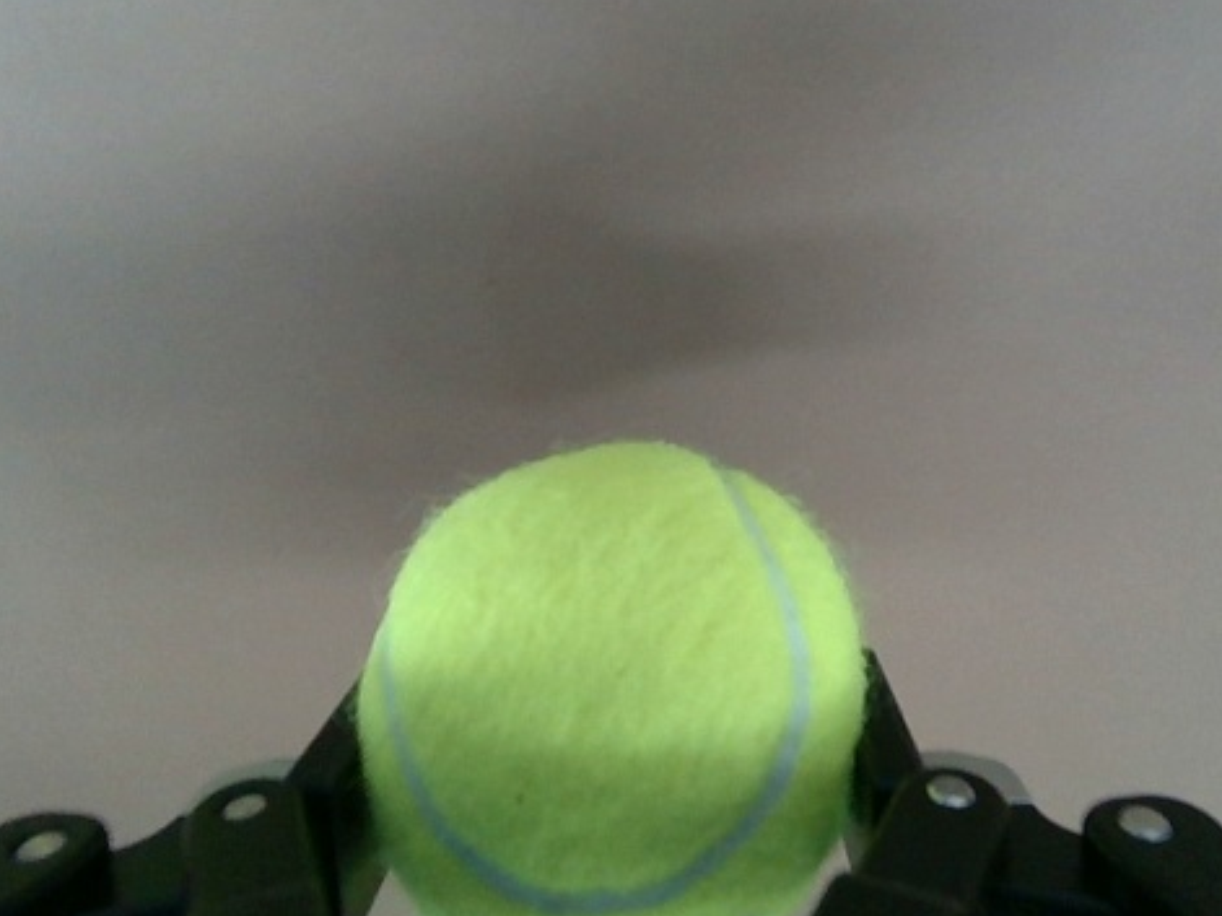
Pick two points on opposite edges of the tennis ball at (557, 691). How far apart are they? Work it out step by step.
Real size ~ 6.5 cm
Edges: (359, 691), (862, 691)
Size in the image = 862 - 359 = 503 px
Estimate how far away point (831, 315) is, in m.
0.306
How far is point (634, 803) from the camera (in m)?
0.115
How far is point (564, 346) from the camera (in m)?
0.323
